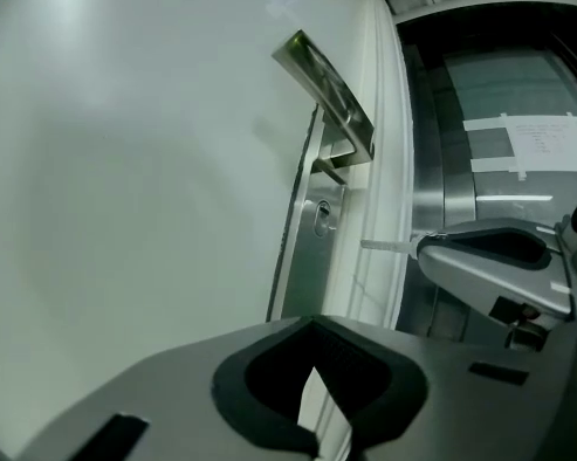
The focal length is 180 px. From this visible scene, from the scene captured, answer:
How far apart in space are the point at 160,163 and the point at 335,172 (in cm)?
16.0

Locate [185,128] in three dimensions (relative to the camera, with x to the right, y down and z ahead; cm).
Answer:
(-7.2, -6.9, 10.4)

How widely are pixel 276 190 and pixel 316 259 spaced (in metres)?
0.081

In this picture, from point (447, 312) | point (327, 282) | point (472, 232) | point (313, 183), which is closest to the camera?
point (472, 232)

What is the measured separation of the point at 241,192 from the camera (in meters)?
0.136

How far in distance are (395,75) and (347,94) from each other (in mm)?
380

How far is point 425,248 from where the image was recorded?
0.318 feet

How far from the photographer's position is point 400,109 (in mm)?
278

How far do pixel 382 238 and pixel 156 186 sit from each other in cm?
25.1

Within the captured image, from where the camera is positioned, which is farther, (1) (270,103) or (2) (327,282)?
(2) (327,282)

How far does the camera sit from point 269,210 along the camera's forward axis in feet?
0.503

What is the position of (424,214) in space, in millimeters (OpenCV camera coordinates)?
(362, -43, 390)

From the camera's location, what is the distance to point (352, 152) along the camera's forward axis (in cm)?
15.9

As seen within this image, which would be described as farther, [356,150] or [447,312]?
[447,312]

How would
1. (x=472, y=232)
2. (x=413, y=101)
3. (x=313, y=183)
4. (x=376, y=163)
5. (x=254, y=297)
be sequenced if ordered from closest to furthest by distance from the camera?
(x=472, y=232)
(x=254, y=297)
(x=313, y=183)
(x=376, y=163)
(x=413, y=101)

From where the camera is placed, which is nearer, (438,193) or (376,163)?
(376,163)

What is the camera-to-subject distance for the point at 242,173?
0.135 meters

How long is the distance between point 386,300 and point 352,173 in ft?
0.632

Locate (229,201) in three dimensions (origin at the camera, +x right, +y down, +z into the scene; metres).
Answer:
(-0.044, -0.021, 0.130)

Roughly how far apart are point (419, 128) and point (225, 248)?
0.664 m

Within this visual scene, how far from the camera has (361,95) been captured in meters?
0.253

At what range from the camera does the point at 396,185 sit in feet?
0.809

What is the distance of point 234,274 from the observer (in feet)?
0.439
